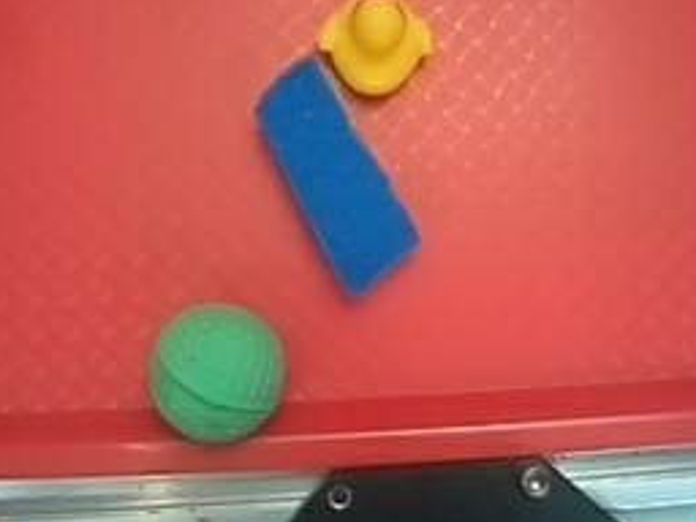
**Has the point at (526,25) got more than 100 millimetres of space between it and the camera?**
yes

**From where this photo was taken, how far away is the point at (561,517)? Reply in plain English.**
It's about 272 millimetres away.

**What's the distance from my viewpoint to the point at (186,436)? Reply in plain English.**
I'd estimate 279 millimetres.

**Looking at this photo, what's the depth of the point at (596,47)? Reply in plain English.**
Its depth is about 297 millimetres.

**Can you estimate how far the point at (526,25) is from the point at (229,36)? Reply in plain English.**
It's about 100 millimetres.

